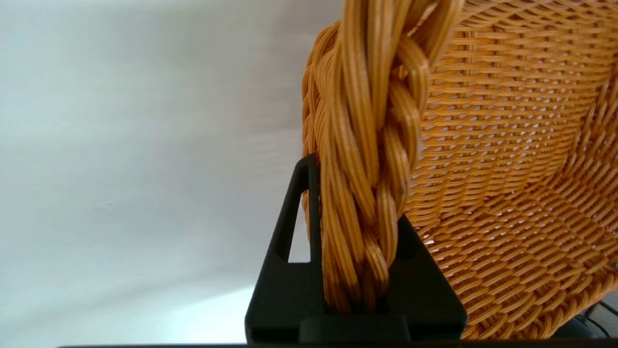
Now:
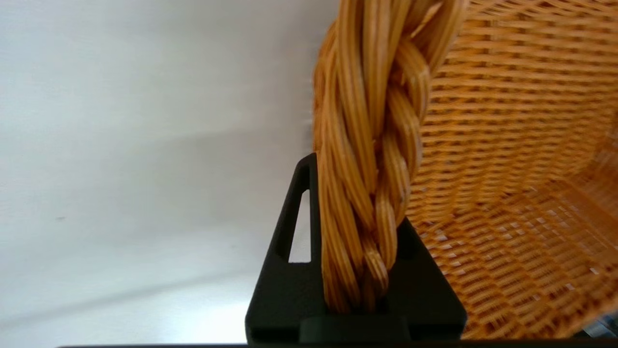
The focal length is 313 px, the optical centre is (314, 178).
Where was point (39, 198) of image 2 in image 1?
[77, 190]
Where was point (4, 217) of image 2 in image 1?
[46, 207]
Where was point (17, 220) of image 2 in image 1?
[56, 210]
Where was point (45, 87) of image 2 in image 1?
[93, 97]
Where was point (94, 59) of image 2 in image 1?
[133, 74]
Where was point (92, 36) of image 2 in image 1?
[134, 58]
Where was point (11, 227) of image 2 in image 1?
[51, 217]
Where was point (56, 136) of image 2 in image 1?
[97, 136]
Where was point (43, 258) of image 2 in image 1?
[73, 246]
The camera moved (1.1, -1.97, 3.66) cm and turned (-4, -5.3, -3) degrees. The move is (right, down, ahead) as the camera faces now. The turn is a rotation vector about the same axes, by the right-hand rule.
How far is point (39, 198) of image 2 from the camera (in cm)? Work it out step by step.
Same point in image 1: (77, 190)
Lens distortion: small
Without the rotation = (77, 190) rotated by (4, 5.3, 3) degrees = (120, 157)
Disparity in x = 120 - 39 = 81 px
Pixels from centre = 120 - 314 = -194 px
Depth = (focal length * move right - pixels from centre * move ahead) / disparity = (313 * 1.1 - (-194) * 3.66) / 81 = (344.3 - (-710.04)) / 81 = 1054.34 / 81 = 13.0 cm
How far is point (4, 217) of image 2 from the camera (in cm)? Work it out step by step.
Same point in image 1: (46, 207)
Lens distortion: small
Without the rotation = (46, 207) rotated by (4, 5.3, 3) degrees = (93, 171)
Disparity in x = 93 - 4 = 89 px
Pixels from centre = 93 - 314 = -221 px
Depth = (focal length * move right - pixels from centre * move ahead) / disparity = (313 * 1.1 - (-221) * 3.66) / 89 = (344.3 - (-808.86)) / 89 = 1153.16 / 89 = 13.0 cm
